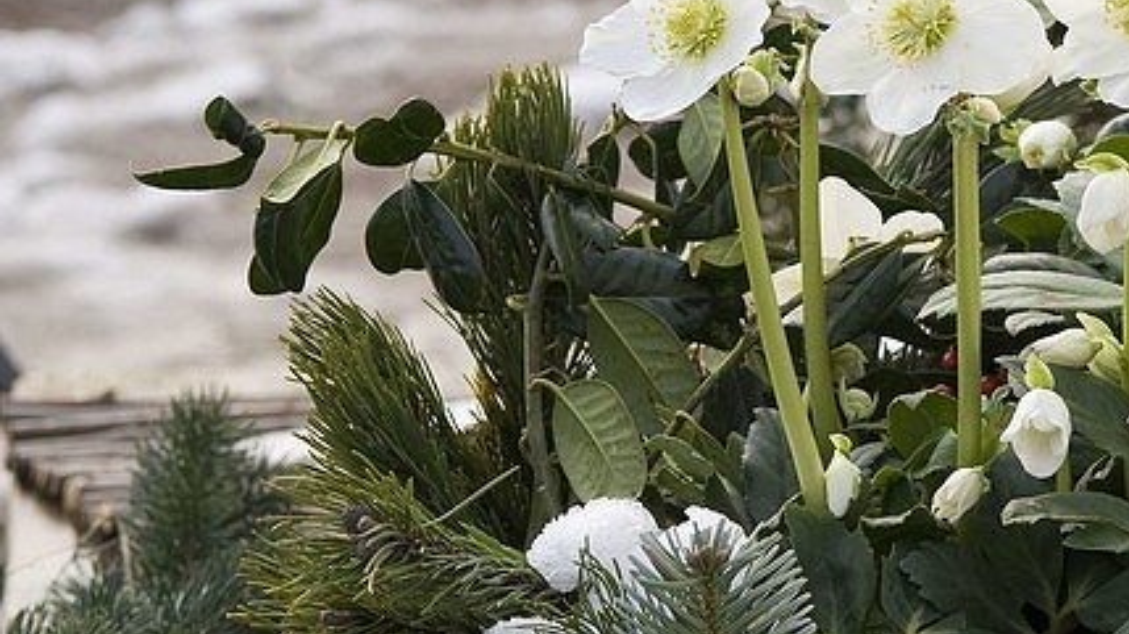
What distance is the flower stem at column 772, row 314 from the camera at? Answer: approx. 1.54 m
